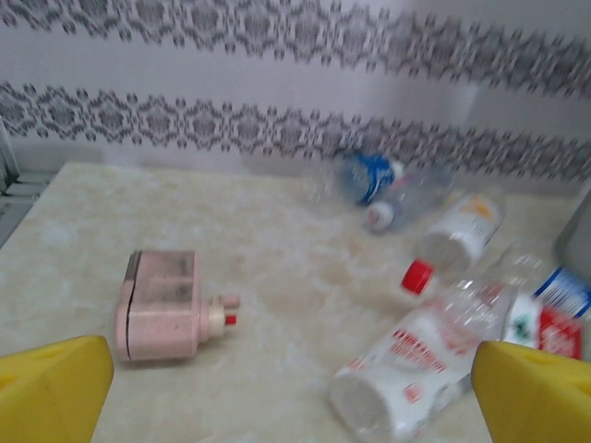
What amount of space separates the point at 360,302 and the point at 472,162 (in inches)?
13.38

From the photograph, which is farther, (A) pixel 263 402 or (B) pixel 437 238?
(B) pixel 437 238

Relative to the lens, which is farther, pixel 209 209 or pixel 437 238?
pixel 209 209

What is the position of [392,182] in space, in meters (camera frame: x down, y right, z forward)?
(-0.059, 0.145, 0.508)

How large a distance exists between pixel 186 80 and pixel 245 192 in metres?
0.161

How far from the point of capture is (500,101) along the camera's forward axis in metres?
0.514

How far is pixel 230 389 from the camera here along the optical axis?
0.289 metres

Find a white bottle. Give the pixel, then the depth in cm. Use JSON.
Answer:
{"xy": [416, 369], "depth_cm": 26.9}

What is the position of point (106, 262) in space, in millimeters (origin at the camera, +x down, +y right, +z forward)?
(39, -189, 373)

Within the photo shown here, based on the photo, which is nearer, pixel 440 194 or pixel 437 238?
pixel 437 238

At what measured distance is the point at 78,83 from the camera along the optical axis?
0.443 m

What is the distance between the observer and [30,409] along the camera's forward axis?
6.7 cm

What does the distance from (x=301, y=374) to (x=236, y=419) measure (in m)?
0.065

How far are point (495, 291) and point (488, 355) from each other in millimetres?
270

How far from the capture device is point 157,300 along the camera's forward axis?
0.913 feet

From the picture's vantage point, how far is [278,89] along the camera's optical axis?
18.63 inches

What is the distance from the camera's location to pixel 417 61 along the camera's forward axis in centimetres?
46.8

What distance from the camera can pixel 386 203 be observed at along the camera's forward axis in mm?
458
